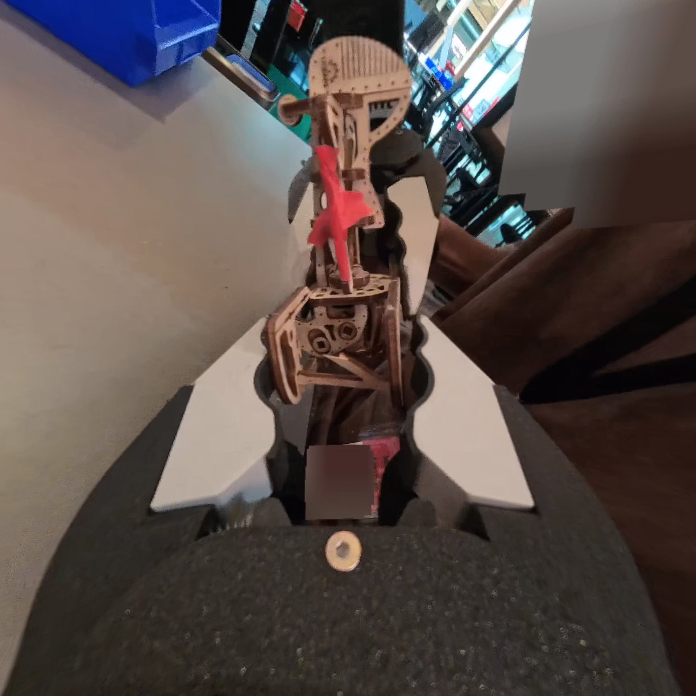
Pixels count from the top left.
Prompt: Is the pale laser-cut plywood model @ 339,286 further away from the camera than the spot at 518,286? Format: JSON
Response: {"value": false}

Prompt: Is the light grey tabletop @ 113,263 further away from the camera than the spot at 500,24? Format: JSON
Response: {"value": false}

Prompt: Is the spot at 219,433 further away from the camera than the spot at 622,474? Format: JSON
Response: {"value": false}

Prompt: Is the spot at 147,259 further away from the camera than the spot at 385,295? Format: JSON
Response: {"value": true}

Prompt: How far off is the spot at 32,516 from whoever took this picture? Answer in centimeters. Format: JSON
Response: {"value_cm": 12.0}

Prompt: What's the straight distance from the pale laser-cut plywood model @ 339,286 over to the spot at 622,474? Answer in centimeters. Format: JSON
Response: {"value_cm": 17.5}

